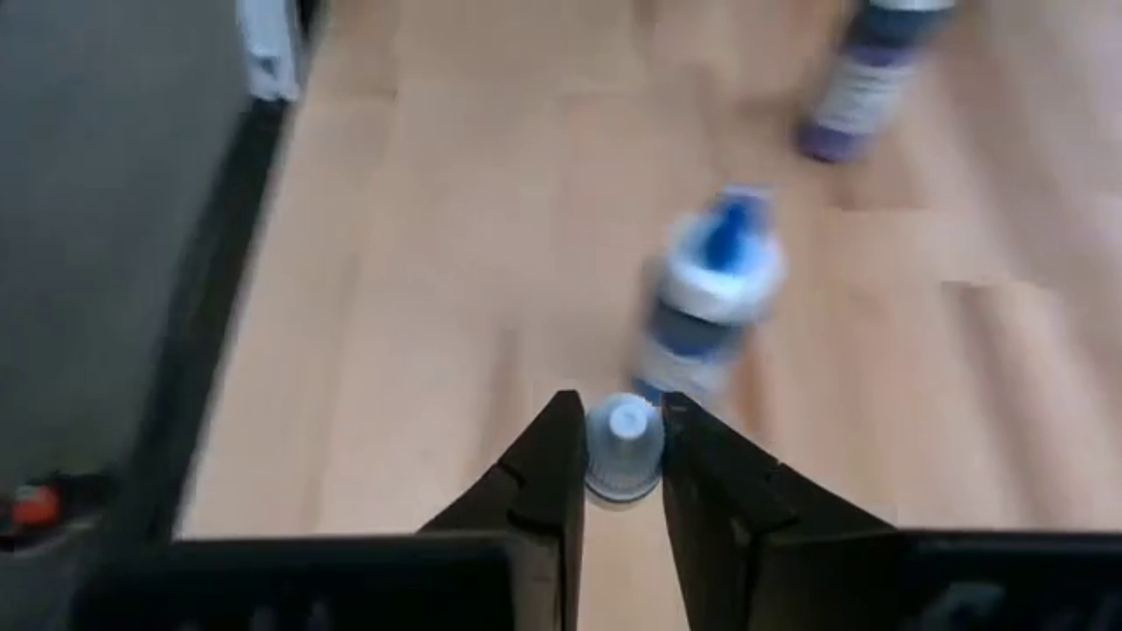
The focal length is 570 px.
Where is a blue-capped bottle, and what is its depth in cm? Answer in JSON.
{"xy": [723, 270], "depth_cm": 14.7}
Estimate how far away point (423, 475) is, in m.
0.219
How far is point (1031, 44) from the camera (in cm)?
31.8
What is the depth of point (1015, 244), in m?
0.262
